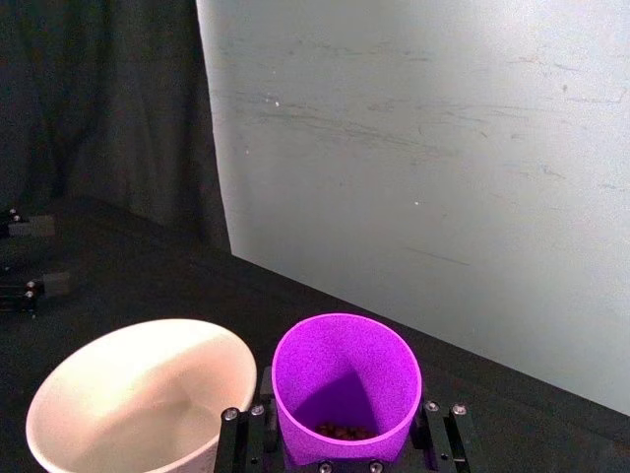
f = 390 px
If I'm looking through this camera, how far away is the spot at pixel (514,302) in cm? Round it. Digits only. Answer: 66
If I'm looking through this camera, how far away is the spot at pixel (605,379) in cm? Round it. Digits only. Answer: 62
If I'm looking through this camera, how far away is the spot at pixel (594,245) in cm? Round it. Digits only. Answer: 57
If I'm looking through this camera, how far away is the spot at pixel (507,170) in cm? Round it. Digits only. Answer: 60
